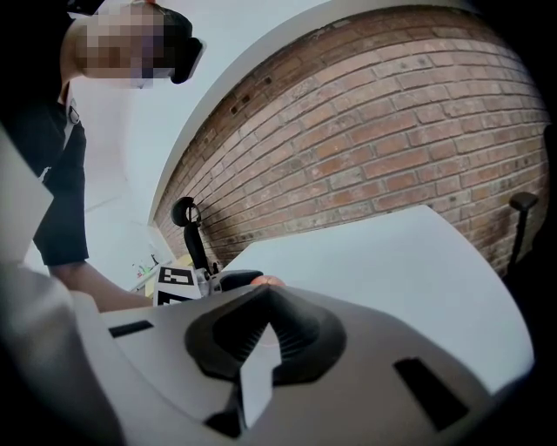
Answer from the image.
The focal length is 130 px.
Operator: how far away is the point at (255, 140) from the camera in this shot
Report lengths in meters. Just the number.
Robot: 0.483
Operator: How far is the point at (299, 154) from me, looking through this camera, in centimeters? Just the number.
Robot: 43.6
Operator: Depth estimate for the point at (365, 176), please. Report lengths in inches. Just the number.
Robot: 14.5
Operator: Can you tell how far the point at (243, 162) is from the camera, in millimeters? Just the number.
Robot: 550
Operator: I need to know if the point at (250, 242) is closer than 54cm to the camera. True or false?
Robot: false
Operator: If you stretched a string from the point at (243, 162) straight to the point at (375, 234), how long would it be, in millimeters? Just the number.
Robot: 573
